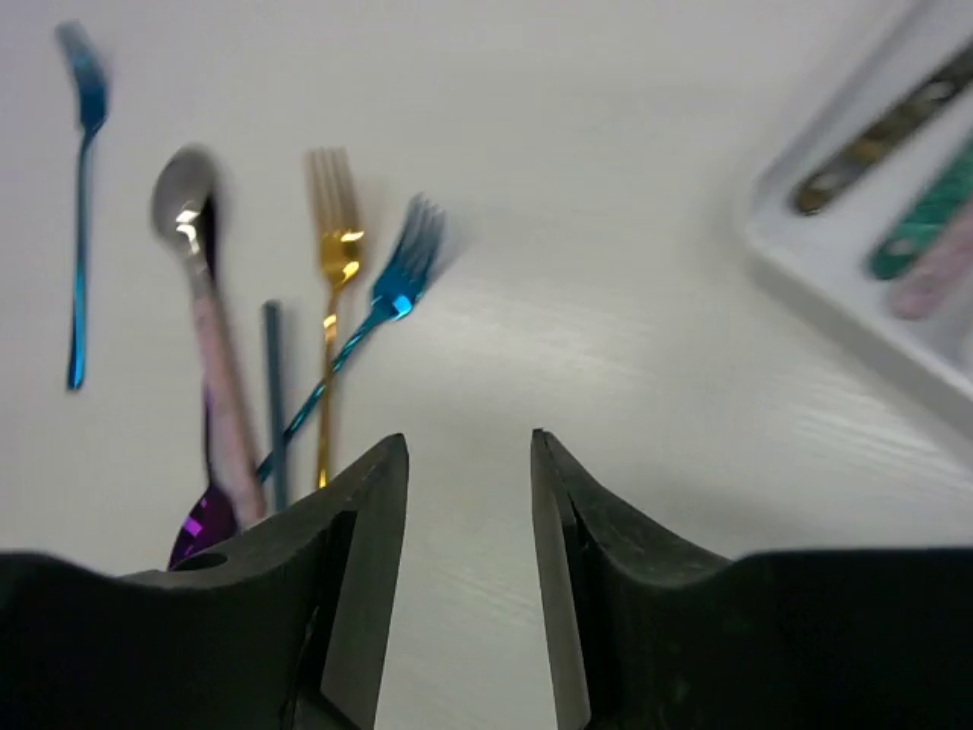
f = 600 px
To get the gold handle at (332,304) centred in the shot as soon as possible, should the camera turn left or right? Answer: left
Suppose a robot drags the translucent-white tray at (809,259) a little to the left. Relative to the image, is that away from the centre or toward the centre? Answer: toward the centre
